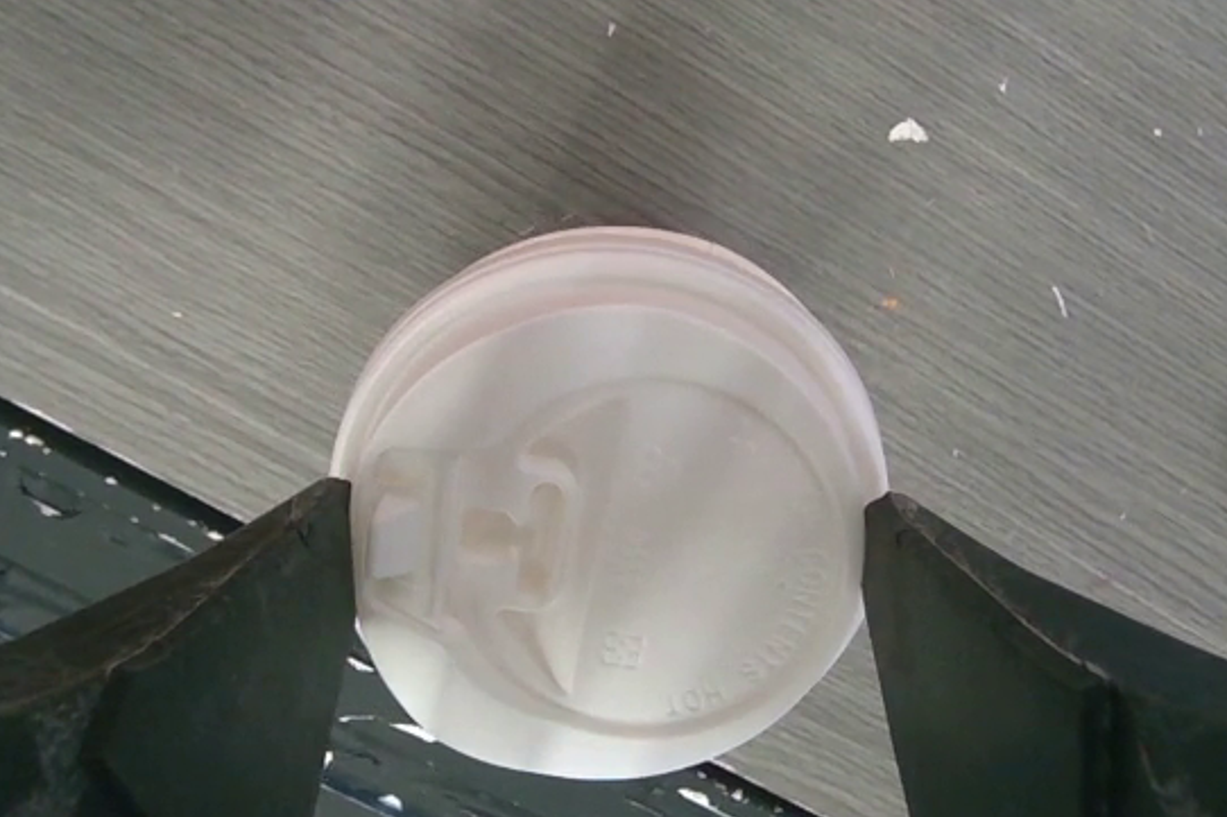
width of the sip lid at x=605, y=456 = 3.1 in.
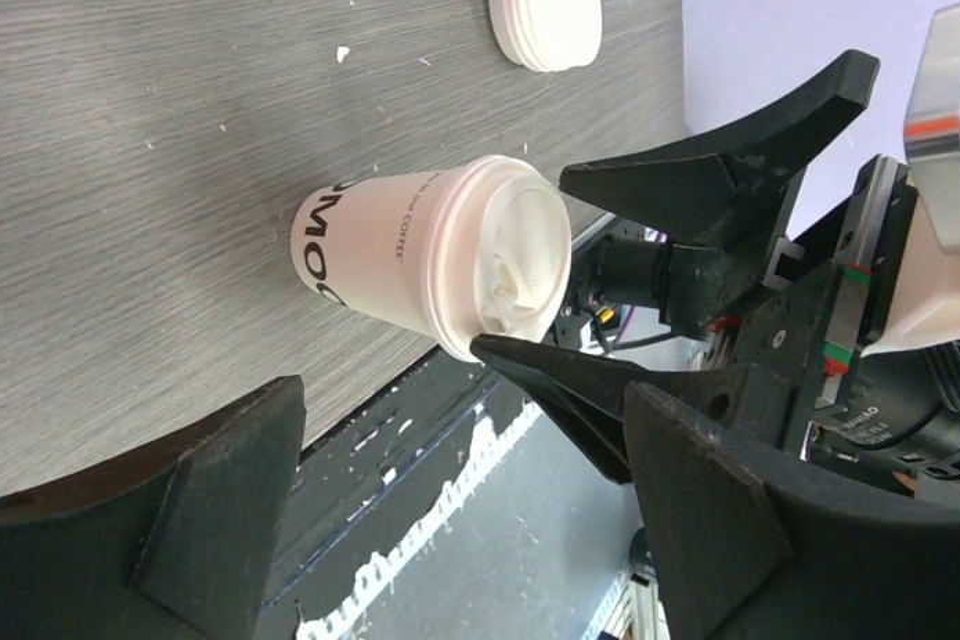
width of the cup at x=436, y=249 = 3.1 in.
